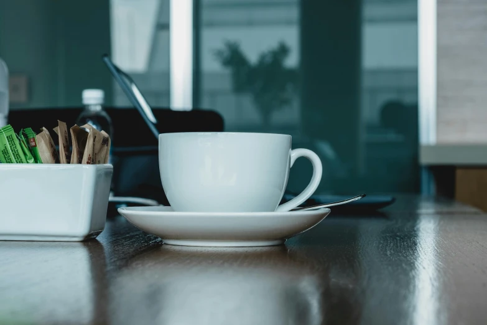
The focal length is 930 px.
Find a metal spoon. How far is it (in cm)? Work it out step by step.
Location: (328, 204)
Endpoints: (291, 210), (364, 197)
Size in pixels = √((364 − 291)² + (210 − 197)²) = 74 px
Actual size ≈ 5.8 cm
Distance = focal length × actual size / size in pixels = 930 × 5.8 / 74 = 72.9 cm
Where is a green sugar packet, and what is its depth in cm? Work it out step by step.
Location: (32, 143)
Endpoints: (25, 129), (40, 163)
Size in pixels = √((40 − 25)² + (163 − 129)²) = 37 px
Actual size ≈ 2.8 cm
Distance = focal length × actual size / size in pixels = 930 × 2.8 / 37 = 70.4 cm
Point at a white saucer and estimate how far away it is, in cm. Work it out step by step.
Location: (222, 226)
Endpoints: (120, 213), (318, 223)
Size in pixels = √((318 − 120)² + (223 − 213)²) = 198 px
Actual size ≈ 13.5 cm
Distance = focal length × actual size / size in pixels = 930 × 13.5 / 198 = 63.4 cm
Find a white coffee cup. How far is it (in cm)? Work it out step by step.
Location: (230, 172)
Endpoints: (159, 168), (321, 174)
Size in pixels = √((321 − 159)² + (174 − 168)²) = 162 px
Actual size ≈ 11.7 cm
Distance = focal length × actual size / size in pixels = 930 × 11.7 / 162 = 67.2 cm
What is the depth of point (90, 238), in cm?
69.5
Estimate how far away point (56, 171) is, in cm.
68.1
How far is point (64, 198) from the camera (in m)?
0.68
